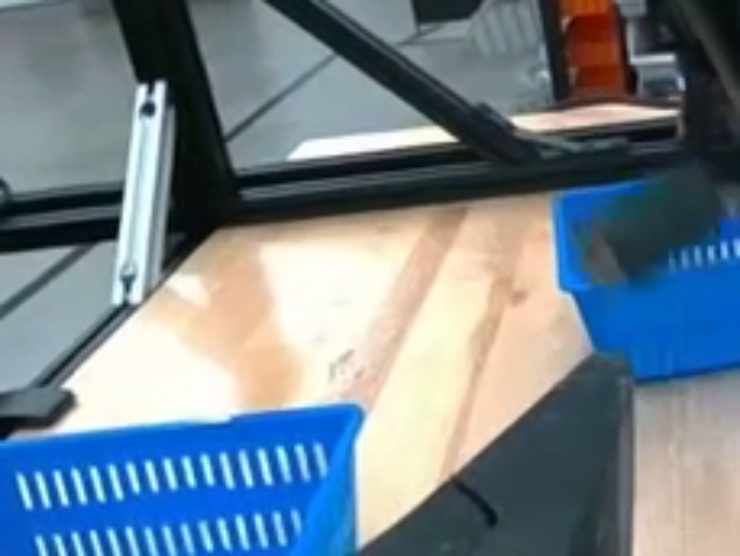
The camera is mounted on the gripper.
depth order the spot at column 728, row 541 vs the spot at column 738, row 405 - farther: the spot at column 738, row 405
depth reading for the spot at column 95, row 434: 16.3 inches
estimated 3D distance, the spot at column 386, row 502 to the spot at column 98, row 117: 134.7 inches
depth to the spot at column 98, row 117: 145.0 inches
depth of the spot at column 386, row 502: 16.8 inches
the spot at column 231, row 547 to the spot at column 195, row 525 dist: 0.6 inches
